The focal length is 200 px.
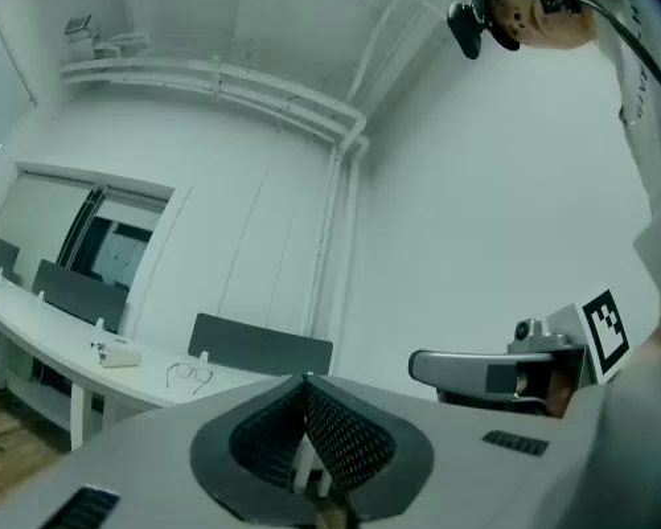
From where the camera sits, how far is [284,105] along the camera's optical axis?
152.5 centimetres

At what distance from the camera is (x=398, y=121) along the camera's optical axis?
190.2 centimetres

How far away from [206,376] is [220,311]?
48.3 centimetres

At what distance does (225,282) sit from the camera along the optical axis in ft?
3.772

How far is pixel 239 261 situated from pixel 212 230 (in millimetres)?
293

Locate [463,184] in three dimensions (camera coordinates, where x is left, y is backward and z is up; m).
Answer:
(-0.773, -1.039, 0.466)

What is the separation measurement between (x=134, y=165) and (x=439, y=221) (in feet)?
7.270

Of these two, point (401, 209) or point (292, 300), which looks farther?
point (401, 209)

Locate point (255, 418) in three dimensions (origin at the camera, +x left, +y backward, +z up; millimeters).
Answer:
(27, -61, -59)

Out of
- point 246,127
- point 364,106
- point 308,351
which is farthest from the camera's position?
point 364,106

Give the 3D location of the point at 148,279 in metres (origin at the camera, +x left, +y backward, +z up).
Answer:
(1.089, -0.917, -0.076)

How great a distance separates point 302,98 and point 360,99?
787 mm

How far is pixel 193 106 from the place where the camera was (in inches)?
56.75

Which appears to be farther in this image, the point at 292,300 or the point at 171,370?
the point at 292,300

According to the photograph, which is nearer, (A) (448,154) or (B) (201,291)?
(B) (201,291)

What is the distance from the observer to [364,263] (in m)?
1.590

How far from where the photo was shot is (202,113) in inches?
57.58

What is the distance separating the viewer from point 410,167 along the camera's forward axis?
1521 millimetres

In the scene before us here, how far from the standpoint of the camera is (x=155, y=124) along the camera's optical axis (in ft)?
3.998

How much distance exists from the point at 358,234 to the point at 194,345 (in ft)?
4.659

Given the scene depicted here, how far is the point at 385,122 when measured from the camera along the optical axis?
2.154 m

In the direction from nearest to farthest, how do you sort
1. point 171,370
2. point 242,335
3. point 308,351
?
point 171,370 → point 242,335 → point 308,351

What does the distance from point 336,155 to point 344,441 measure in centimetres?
209.3
